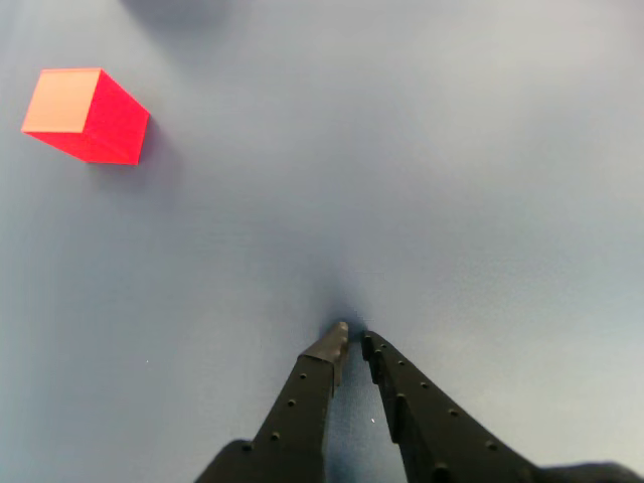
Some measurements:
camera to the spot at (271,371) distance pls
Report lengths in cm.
Roughly 12.2 cm.
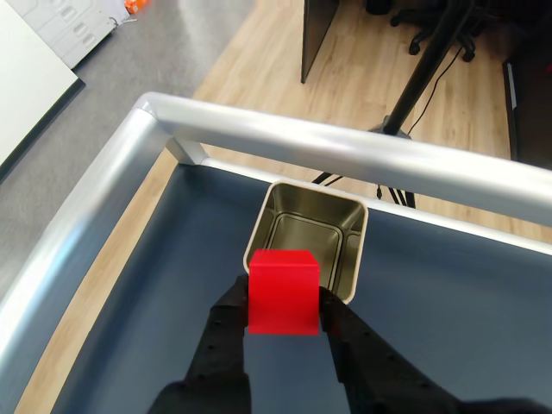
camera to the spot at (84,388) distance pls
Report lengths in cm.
Roughly 20.2 cm.
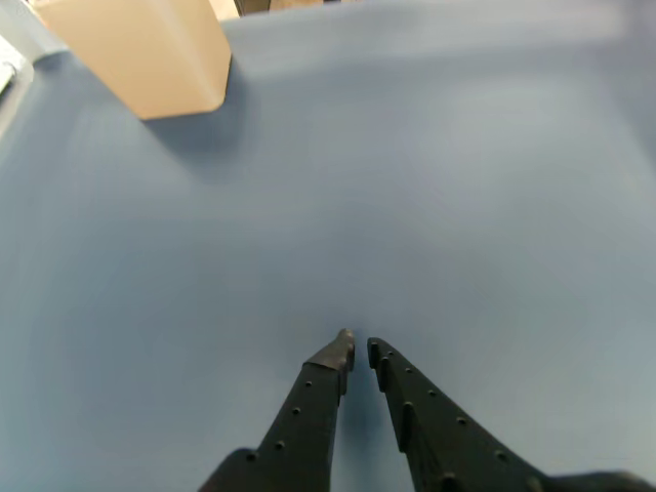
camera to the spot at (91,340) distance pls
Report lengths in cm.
Roughly 15.0 cm.
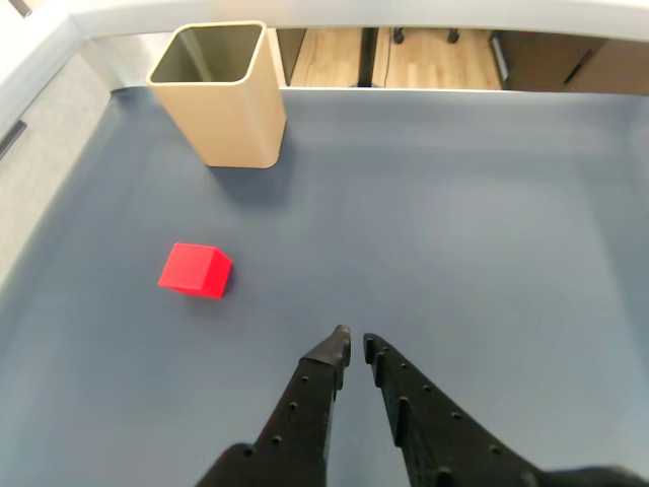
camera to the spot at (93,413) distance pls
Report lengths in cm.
Roughly 18.8 cm.
